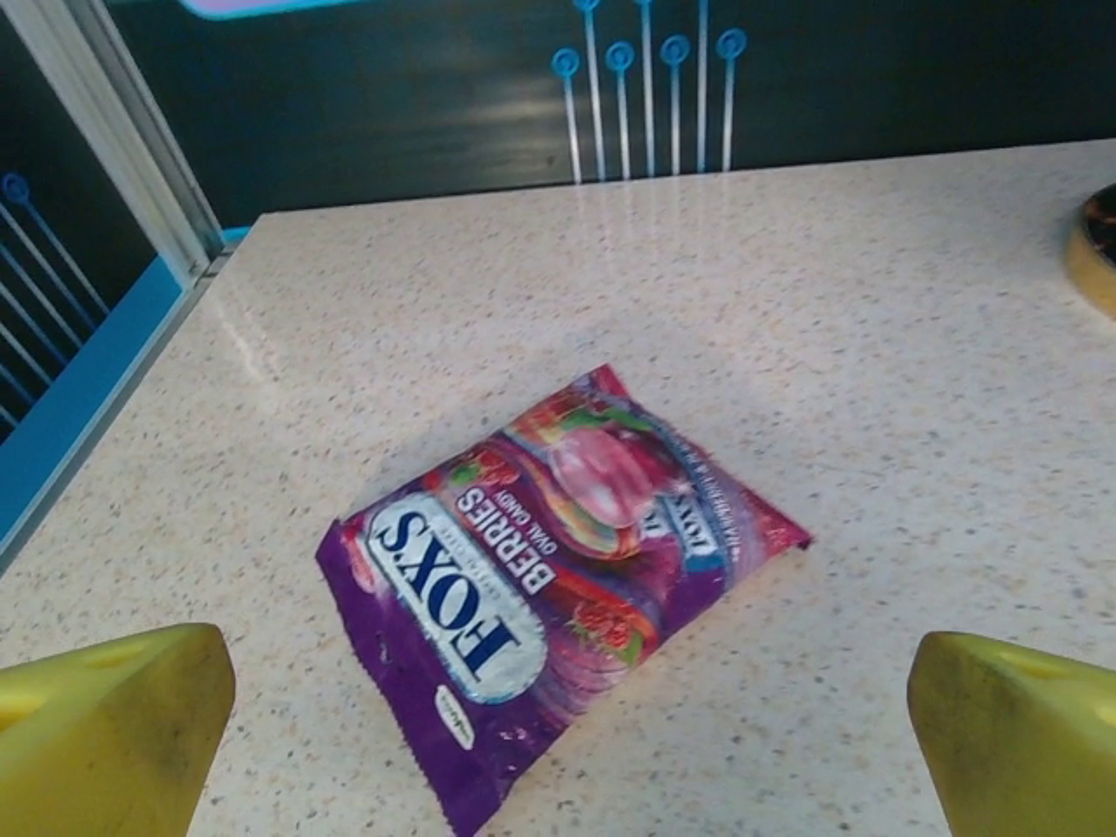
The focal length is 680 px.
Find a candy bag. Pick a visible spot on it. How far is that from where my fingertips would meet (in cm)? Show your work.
Where the fingertips would meet: at (567, 666), depth: about 9.3 cm
Candy bag: at (506, 585), depth: about 24.5 cm
Forward = object depth - fingertip depth = 24.5 - 9.3 = 15.2 cm
Right of the fingertips: about -2.0 cm
Down from the fingertips: about 2.6 cm
Total distance = sqrt(forward^2 + right^2 + down^2) = sqrt(15.2^2 + (-2.0)^2 + 2.6^2) = 15.5 cm
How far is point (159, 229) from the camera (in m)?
0.53
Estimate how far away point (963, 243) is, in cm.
40.3
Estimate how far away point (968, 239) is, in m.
0.41
